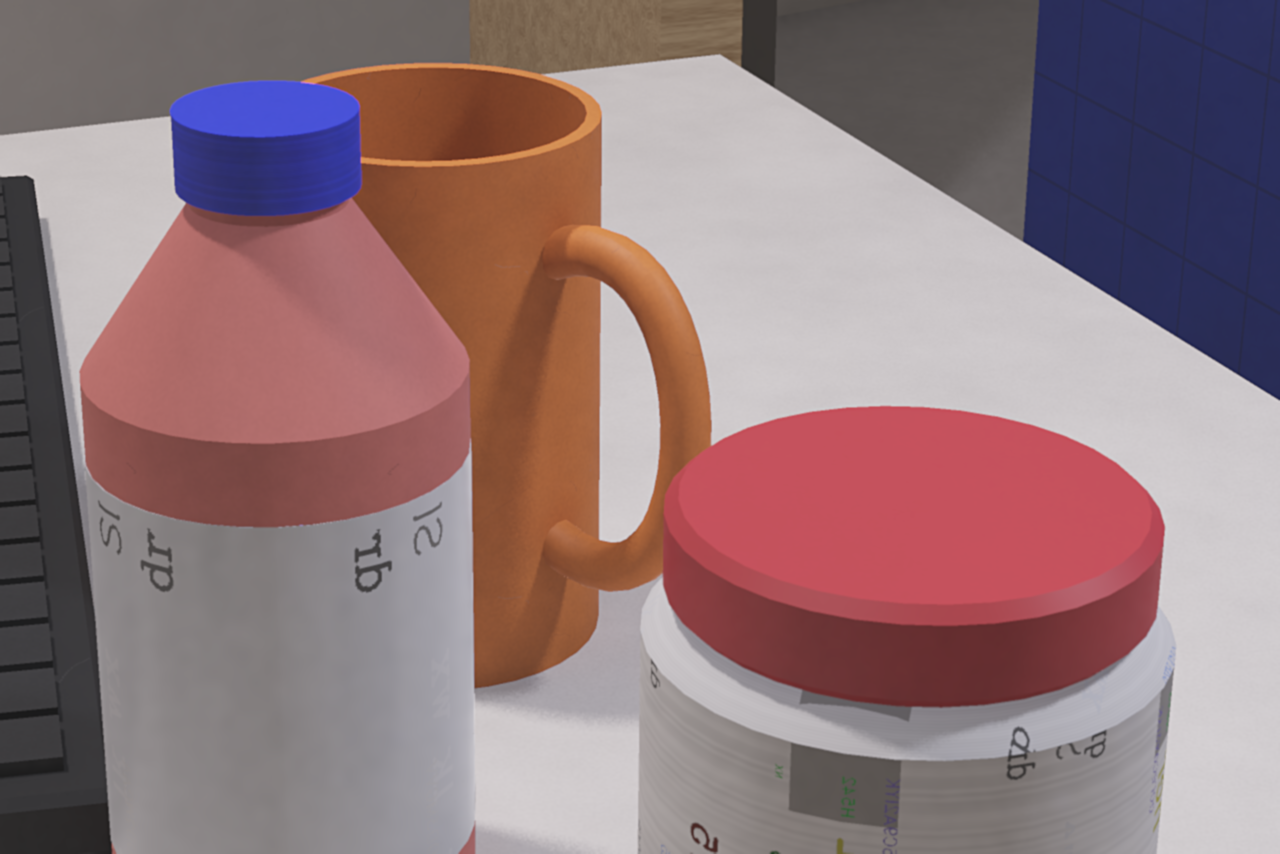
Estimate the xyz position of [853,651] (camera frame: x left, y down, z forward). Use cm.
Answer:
(-2.7, 2.9, 37.5)

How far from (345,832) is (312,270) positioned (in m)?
0.095

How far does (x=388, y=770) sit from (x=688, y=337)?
0.368ft

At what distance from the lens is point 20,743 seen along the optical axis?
1.760ft

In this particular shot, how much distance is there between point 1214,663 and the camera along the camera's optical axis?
1.991ft

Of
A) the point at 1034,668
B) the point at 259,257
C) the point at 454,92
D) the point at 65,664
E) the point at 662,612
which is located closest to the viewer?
the point at 1034,668

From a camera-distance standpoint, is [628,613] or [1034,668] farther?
[628,613]

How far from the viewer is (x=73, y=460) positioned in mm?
694

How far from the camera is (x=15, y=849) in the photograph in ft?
1.728

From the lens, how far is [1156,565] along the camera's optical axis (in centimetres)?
39.2

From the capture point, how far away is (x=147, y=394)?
46.1cm

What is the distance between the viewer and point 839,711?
0.380 metres

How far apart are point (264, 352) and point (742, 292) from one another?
0.357 meters

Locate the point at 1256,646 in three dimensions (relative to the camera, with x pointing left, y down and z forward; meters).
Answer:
(-0.130, 0.046, 0.614)

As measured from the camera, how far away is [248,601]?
1.527 ft

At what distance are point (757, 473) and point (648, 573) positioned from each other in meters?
0.167

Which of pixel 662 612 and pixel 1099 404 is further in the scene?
pixel 1099 404
